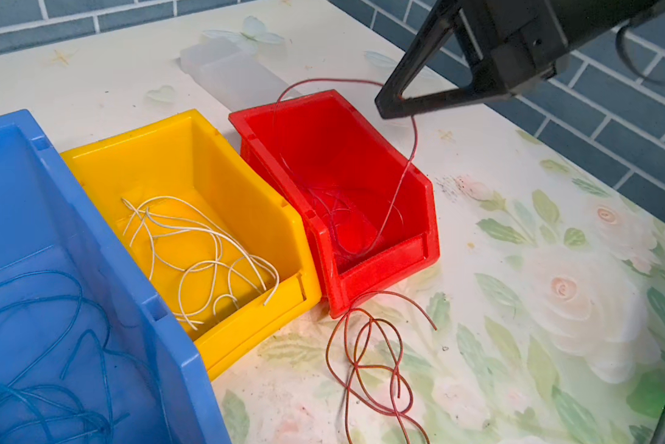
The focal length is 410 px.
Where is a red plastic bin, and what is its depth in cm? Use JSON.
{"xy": [313, 147], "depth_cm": 42.1}
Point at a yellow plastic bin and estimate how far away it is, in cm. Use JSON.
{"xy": [175, 158], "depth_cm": 35.3}
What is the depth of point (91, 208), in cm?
22.7
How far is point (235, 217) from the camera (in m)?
0.35
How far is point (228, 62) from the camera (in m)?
0.49
